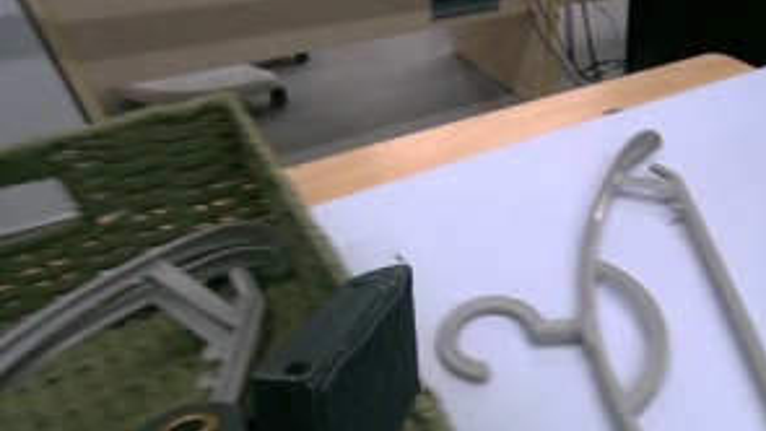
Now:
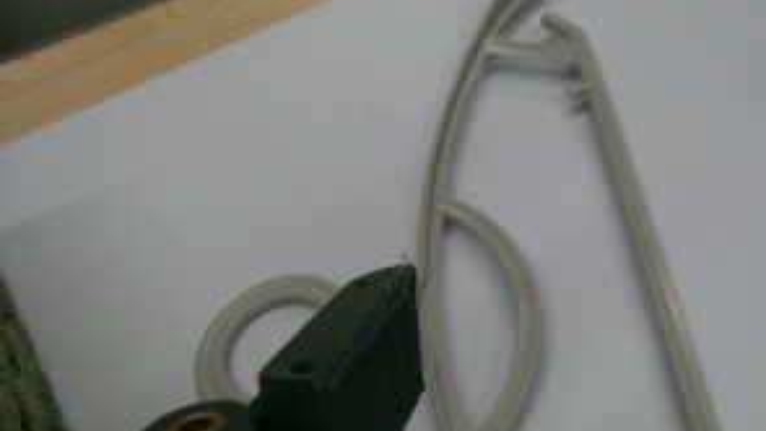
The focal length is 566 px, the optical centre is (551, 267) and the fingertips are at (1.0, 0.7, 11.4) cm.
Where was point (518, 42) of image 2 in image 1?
[635, 177]
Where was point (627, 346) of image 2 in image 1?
[723, 357]
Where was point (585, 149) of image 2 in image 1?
[683, 245]
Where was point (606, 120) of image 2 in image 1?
[698, 226]
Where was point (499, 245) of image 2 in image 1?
[635, 290]
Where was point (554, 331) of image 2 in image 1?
[673, 344]
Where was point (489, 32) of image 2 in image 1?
[616, 170]
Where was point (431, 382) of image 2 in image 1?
[594, 364]
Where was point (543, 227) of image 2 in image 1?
[661, 285]
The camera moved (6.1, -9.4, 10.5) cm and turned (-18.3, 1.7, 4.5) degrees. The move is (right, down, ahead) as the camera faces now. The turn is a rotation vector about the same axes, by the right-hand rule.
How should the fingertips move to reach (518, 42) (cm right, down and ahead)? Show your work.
Same point in image 1: (635, 177)
Lens distortion: small
With the camera's turn undone = (635, 177) rotated by (18.3, -1.7, -4.5) degrees = (611, -31)
Parallax in x = 611 - 518 = 93 px
Pixels from centre = 611 - 551 = 60 px
Depth = (focal length * move right - pixels from centre * move ahead) / parallax = (566 * 6.1 - 60 * 10.5) / 93 = (3452.6 - 630) / 93 = 2822.6 / 93 = 30.4 cm
Right of the camera = (x - centre x) * depth / focal length = (518 - 551) * 30.4 / 566 = -1.8 cm
Down from the camera = (y - centre y) * depth / focal length = (42 - 267) * 30.4 / 566 = -12.1 cm
From the fingertips = (right, down, depth) - fingertips = (-1.8, -12.1, 30.4) - (1.0, 0.7, 11.4) = (-2.8, -12.8, 19.0) cm
Is that point where the fingertips would close? no
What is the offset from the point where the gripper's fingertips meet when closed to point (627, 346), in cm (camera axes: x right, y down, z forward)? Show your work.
Same point in image 1: (723, 357)
Lens distortion: small
With the camera's turn undone = (723, 357) rotated by (18.3, -1.7, -4.5) degrees = (705, 162)
Parallax in y = 162 - 346 = -184 px
Pixels from centre = 162 - 267 = -105 px
Depth = (focal length * move down - pixels from centre * move ahead) / parallax = (566 * (-9.4) - (-105) * 10.5) / (-184) = (-5320.4 - (-1102.5)) / (-184) = -4217.9 / (-184) = 22.9 cm
Right of the camera = (x - centre x) * depth / focal length = (627 - 551) * 22.9 / 566 = 3.1 cm
Down from the camera = (y - centre y) * depth / focal length = (346 - 267) * 22.9 / 566 = 3.2 cm
From the fingertips = (right, down, depth) - fingertips = (3.1, 3.2, 22.9) - (1.0, 0.7, 11.4) = (2.1, 2.5, 11.5) cm
Is that point where the fingertips would close? no
